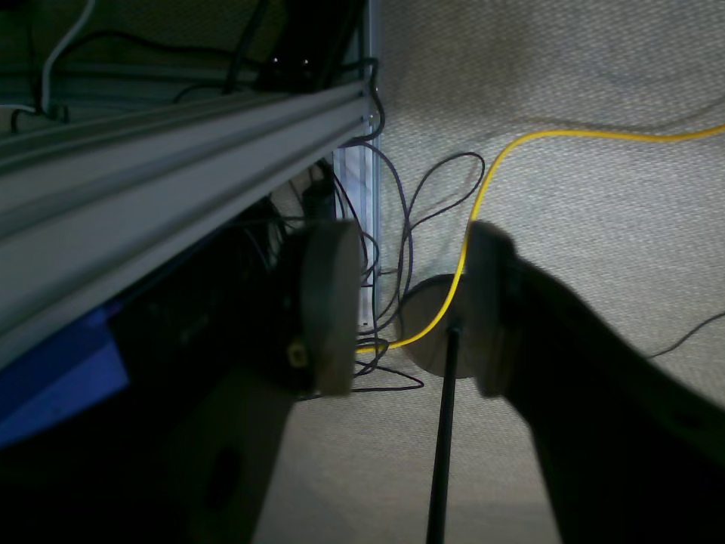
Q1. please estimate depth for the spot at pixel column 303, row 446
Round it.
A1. About 98 centimeters from the camera.

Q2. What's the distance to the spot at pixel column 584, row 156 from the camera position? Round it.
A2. I'd say 56 centimeters.

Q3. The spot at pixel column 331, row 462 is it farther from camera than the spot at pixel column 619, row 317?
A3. Yes

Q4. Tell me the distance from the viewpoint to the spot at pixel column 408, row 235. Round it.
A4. 68 centimeters.

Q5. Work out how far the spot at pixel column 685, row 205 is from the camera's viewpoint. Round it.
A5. Around 55 centimeters.

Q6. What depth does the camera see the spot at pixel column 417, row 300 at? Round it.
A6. Depth: 73 centimeters.

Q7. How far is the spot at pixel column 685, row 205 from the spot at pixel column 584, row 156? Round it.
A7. 17 centimeters or so.

